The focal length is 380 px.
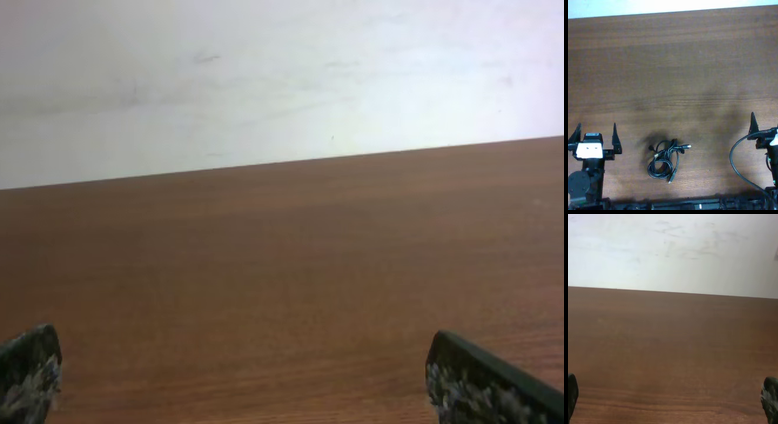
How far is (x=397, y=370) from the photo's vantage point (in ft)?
0.941

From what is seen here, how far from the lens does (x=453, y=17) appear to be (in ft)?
1.819

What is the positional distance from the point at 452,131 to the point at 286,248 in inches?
15.09

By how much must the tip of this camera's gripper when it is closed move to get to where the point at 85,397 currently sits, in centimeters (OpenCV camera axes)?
(-13.7, 10.4, 17.6)

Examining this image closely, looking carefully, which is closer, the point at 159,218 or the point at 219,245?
the point at 219,245

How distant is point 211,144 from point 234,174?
64 mm

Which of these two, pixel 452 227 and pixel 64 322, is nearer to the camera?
pixel 64 322

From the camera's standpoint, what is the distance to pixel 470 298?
0.347 metres

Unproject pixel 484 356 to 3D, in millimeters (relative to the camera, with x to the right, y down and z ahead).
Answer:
(42, 30, 82)

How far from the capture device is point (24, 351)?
0.244 feet

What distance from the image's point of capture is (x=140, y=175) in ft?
2.032

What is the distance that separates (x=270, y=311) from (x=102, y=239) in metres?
0.247

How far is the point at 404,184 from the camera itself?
544 millimetres

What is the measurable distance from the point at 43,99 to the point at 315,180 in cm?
42.8

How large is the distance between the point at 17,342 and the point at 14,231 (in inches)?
20.10

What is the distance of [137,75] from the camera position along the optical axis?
545 mm

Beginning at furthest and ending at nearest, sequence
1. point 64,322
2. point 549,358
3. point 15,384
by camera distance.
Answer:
point 64,322 > point 549,358 > point 15,384

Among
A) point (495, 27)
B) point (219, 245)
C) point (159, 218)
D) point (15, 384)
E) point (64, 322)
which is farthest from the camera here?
point (495, 27)

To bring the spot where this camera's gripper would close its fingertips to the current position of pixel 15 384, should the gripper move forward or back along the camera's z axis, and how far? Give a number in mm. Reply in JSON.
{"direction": "back", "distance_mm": 23}

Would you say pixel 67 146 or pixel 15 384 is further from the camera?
pixel 67 146

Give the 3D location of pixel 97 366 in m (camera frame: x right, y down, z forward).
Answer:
(-0.148, 0.124, 0.294)

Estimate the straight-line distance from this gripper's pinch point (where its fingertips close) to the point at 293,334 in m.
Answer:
0.235

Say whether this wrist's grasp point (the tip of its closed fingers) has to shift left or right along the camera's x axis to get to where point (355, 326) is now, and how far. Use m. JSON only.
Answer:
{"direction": "right", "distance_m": 0.070}

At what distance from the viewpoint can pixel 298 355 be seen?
30.0 centimetres

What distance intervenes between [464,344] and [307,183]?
18.81 inches

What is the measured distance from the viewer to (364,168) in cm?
59.3

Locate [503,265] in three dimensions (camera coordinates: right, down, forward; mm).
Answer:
(214, 52, 385)
